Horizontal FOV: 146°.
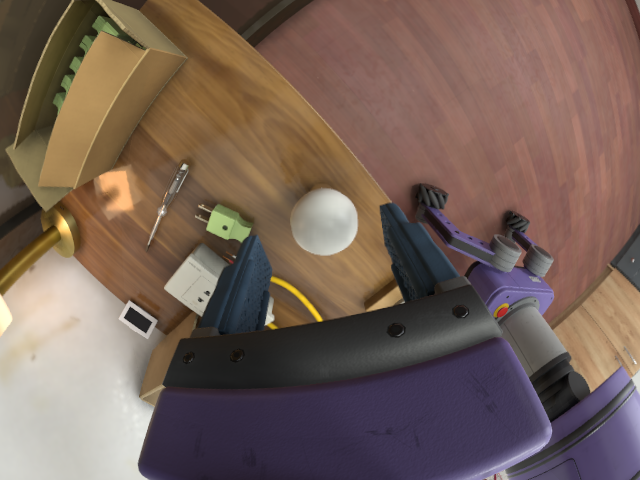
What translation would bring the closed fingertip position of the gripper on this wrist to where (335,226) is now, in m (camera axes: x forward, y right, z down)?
(0.010, 0.009, -0.008)

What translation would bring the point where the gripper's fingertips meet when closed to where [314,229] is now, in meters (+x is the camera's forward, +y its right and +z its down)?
(0.010, -0.005, -0.006)

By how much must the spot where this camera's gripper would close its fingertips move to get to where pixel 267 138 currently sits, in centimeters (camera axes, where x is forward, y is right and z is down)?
(5.5, -4.8, -9.0)

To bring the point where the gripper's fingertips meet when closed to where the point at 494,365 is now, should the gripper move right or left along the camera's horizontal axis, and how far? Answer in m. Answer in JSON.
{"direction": "right", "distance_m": 0.036}

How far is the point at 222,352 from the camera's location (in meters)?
0.064

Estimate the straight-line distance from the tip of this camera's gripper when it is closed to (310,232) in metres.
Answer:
0.015

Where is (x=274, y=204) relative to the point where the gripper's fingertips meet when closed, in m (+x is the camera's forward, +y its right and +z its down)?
(0.087, -0.046, -0.034)

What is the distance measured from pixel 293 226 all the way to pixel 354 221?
4.3 cm

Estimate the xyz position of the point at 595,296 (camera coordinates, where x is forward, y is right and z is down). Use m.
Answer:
(0.999, 2.003, 0.411)

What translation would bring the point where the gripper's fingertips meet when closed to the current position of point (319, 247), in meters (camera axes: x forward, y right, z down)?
(0.017, -0.002, 0.006)

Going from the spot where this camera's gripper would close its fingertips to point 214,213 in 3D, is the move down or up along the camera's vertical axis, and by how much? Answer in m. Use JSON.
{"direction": "up", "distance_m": 0.025}

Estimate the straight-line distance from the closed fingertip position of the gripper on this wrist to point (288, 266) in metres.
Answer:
0.134

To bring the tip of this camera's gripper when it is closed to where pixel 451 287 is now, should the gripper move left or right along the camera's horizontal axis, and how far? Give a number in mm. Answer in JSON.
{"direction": "right", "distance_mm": 42}

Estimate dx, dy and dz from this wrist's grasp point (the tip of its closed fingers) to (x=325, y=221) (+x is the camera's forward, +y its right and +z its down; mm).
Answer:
(8, 2, -11)

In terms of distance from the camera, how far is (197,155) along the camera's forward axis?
21.2cm

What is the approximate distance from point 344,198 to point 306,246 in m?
0.042

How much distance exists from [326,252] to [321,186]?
7.1 cm

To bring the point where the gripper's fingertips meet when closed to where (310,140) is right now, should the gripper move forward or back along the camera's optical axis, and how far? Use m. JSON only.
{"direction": "forward", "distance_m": 0.057}

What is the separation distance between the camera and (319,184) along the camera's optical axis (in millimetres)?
225

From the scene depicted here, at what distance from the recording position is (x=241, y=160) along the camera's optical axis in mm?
217
